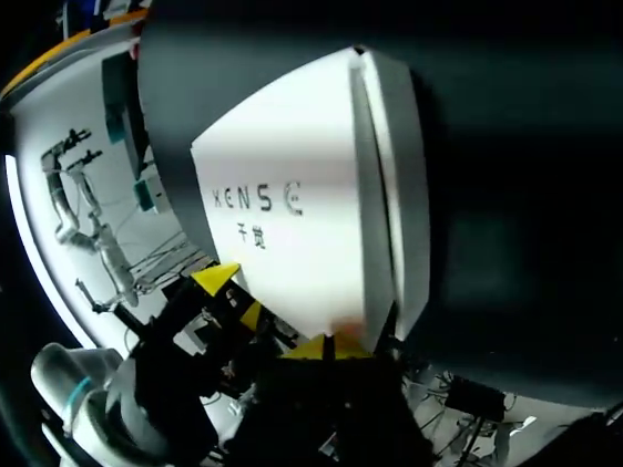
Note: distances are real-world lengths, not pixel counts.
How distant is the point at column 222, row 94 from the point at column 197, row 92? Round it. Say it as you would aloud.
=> Seven centimetres.
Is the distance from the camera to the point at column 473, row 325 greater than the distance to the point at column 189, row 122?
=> No.
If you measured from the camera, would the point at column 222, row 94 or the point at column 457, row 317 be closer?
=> The point at column 457, row 317.
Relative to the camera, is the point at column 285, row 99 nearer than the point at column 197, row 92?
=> Yes.
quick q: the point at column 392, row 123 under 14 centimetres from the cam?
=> Yes.
